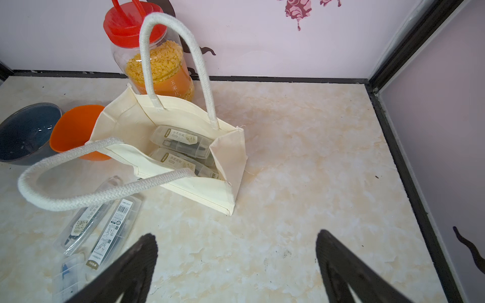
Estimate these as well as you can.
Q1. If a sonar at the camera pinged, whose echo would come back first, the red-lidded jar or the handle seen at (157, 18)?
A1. The handle.

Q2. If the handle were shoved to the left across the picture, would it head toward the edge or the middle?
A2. The edge.

